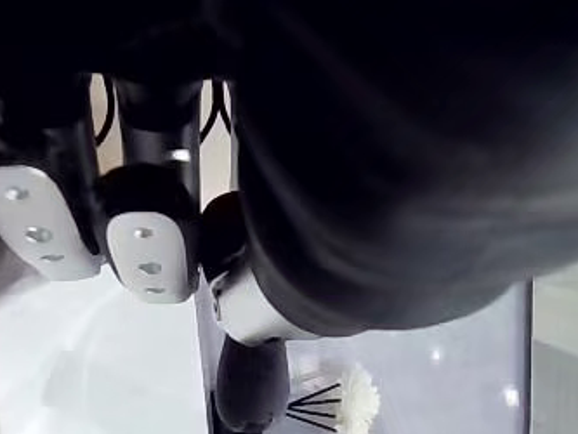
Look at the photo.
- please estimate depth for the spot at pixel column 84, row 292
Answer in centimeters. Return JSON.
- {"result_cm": 15.8}
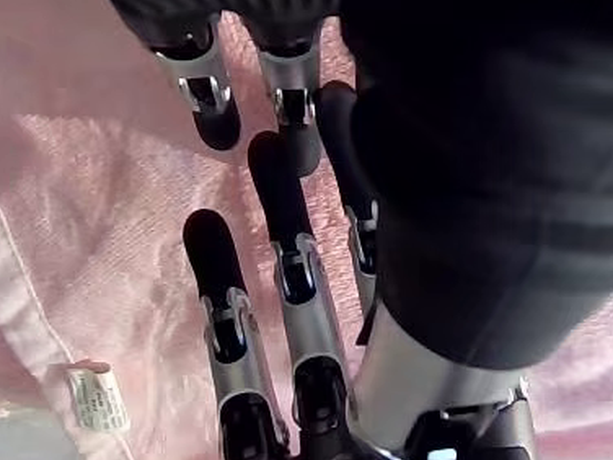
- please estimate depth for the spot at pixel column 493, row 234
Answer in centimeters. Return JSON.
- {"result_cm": 6.8}
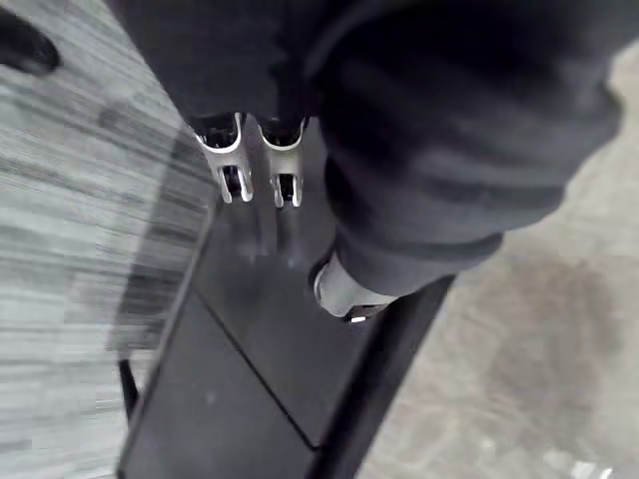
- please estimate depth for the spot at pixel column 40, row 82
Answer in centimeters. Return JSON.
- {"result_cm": 48.3}
